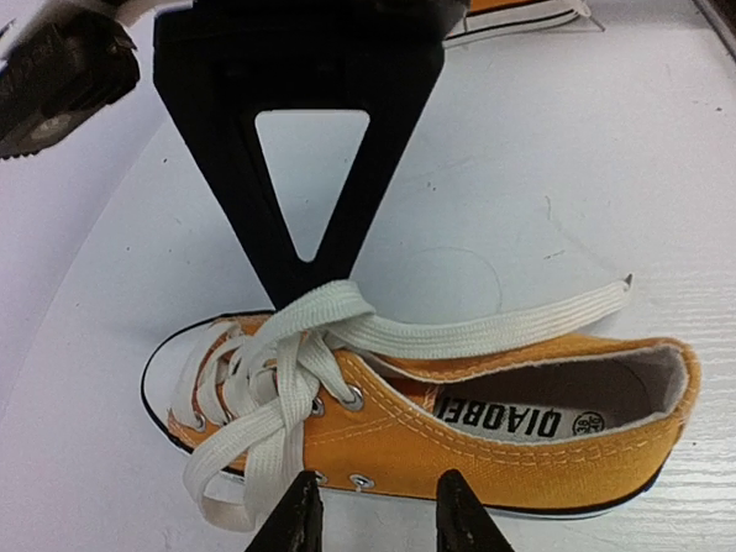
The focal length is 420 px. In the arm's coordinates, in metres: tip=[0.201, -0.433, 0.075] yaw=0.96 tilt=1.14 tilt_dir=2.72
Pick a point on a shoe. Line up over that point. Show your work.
Shoe: at (560, 421)
Going straight down, the gripper lands at: (423, 497)
Gap right in the image ~ 0.045 m
Gap up in the image ~ 0.023 m
Image right, in the arm's axes = (cos(yaw), sin(yaw)) = (cos(0.96), sin(0.96)) = (0.574, 0.819)
Image up, in the arm's axes = (-sin(yaw), cos(yaw)) = (-0.819, 0.574)
Move = gap right * image right + gap up * image up = 0.045 * (0.574, 0.819) + 0.023 * (-0.819, 0.574) = (0.007, 0.050) m
New position = tip + move = (0.201, -0.433) + (0.007, 0.050) = (0.208, -0.383) m
Distance to move = sqrt(0.007**2 + 0.050**2) = 0.050 m
Lined up before the move (within 0.02 m)? 0.050 >= 0.02, so no
